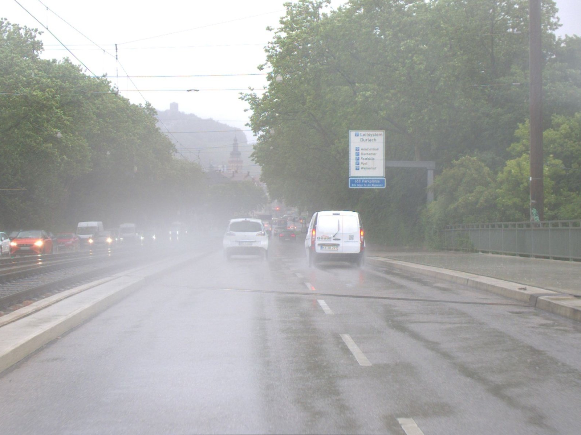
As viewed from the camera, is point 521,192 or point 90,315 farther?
point 521,192

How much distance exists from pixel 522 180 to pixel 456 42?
49.3ft

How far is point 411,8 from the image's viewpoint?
67846 millimetres

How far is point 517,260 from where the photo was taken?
147ft

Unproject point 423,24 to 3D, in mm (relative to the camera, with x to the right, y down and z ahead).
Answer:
(7297, -10586, 68442)

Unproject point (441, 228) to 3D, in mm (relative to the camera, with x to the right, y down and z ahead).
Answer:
(7770, 554, 63998)

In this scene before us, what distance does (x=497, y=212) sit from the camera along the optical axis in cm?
5231

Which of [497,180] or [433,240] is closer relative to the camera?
[497,180]

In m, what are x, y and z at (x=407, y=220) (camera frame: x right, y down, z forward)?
(7.20, 0.22, 76.81)

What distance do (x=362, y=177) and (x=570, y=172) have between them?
1524cm

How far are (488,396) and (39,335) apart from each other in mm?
5006

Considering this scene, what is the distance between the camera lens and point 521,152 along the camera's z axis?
58.9m

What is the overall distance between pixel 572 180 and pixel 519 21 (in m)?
16.6

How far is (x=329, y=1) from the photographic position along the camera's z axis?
71469mm

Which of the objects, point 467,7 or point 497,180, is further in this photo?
point 467,7

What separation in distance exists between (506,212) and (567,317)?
35.1m

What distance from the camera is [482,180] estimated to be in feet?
176

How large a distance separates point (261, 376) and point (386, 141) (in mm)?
56026

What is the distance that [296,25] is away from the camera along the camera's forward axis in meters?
70.5

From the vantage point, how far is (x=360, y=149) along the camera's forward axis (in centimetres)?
6605

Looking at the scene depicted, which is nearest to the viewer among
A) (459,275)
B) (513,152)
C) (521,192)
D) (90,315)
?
(90,315)

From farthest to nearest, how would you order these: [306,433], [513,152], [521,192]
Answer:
1. [513,152]
2. [521,192]
3. [306,433]

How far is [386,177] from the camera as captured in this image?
66.4 metres
